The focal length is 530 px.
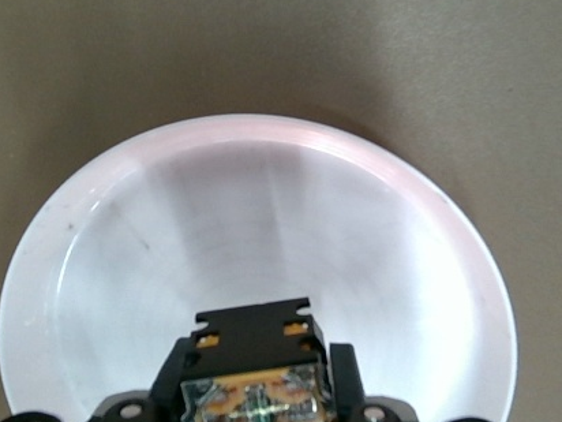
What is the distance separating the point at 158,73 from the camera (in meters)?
0.178

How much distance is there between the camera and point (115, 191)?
0.606ft

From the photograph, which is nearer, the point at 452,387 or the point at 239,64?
the point at 239,64

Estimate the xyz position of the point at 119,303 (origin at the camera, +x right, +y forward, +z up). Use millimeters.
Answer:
(-60, 202, -35)

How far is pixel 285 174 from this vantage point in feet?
0.592

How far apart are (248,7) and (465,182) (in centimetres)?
9.5

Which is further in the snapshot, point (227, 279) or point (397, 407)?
point (227, 279)

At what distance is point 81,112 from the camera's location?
0.184 metres

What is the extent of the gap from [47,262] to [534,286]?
177mm

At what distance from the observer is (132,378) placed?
21.1 centimetres

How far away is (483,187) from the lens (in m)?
0.182

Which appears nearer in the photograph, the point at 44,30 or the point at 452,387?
the point at 44,30

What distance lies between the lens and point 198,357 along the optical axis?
5.48 inches

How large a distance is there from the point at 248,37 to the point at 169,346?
0.387 feet

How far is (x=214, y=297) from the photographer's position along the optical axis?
0.199 metres

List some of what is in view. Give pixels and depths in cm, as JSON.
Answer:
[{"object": "orange switch", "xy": [255, 411], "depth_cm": 13.1}]

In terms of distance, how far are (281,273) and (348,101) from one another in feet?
0.217

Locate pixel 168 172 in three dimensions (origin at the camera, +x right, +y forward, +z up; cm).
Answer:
(-3.8, 18.2, 1.3)
